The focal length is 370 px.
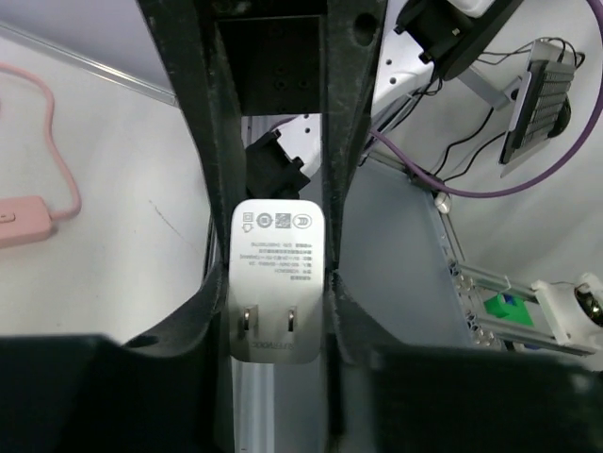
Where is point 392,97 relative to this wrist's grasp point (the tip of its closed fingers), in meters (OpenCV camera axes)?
(0.113, -0.170, 0.277)

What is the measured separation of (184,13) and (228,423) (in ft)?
0.371

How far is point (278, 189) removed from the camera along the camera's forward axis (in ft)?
1.458

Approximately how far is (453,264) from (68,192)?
2.334 feet

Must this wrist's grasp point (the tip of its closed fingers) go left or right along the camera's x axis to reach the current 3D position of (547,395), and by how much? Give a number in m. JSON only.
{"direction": "right", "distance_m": 0.027}

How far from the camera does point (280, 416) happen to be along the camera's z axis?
16.83 inches

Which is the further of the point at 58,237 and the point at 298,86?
the point at 58,237

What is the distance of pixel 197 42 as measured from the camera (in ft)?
0.358

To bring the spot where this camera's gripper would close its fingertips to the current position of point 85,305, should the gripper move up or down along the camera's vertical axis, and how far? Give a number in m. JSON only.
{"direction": "down", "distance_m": 0.063}

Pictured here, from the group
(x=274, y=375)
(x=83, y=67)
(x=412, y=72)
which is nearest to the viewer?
(x=412, y=72)

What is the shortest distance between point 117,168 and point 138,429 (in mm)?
520

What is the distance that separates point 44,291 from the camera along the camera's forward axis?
37.6cm

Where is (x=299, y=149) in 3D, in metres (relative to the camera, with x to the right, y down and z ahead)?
(-0.001, -0.095, 0.441)

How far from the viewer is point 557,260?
1.459m

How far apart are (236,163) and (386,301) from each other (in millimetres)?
535

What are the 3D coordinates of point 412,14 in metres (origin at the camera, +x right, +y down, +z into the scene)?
(0.122, -0.232, 0.396)

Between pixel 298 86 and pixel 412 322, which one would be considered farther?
pixel 412 322

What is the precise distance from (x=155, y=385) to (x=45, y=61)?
66.9 centimetres

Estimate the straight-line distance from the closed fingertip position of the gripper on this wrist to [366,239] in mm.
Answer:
564

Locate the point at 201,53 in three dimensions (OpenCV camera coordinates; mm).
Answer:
(-30, -53, 110)

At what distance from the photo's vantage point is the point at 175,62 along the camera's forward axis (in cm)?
11.2

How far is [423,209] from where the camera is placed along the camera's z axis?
873 mm

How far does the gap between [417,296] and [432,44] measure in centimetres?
43.6

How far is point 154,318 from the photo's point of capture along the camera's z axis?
16.45 inches

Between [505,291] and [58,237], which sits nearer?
[58,237]

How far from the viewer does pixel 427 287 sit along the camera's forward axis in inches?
28.05

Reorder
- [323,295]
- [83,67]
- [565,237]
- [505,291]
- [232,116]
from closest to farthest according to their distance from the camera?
[323,295]
[232,116]
[83,67]
[505,291]
[565,237]
